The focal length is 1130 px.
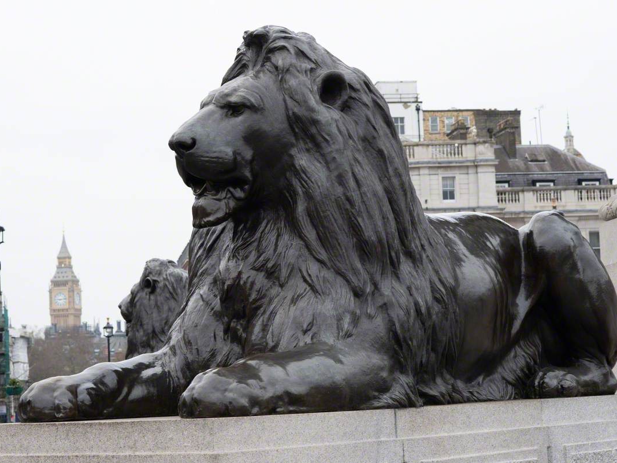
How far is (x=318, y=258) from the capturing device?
4.94 metres

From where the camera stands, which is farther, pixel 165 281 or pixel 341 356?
pixel 165 281

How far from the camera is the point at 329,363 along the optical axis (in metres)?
4.61

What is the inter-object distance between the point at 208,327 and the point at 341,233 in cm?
78

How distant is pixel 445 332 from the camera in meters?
5.41

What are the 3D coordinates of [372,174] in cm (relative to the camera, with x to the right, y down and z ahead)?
(29, -26, 517)

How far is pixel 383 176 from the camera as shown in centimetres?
523

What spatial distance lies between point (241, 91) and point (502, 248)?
1973mm

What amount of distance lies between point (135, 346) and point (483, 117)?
65219mm

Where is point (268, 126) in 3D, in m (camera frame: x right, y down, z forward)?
(-0.17, -0.46, 4.95)

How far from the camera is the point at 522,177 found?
6149 cm

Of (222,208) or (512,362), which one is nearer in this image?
(222,208)

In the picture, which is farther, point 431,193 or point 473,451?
point 431,193

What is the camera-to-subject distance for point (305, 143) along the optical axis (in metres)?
5.04

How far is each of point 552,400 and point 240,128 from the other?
6.81 ft

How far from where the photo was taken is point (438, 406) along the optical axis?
4978 mm

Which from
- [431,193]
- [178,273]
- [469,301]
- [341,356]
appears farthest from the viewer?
[431,193]

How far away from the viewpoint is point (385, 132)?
5.33 m

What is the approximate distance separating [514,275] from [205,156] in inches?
85.9

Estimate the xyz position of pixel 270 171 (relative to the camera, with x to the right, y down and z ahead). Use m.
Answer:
(-0.17, -0.26, 4.97)

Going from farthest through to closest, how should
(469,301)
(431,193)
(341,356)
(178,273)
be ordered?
(431,193)
(178,273)
(469,301)
(341,356)

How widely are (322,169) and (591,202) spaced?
166ft

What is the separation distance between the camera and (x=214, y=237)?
215 inches
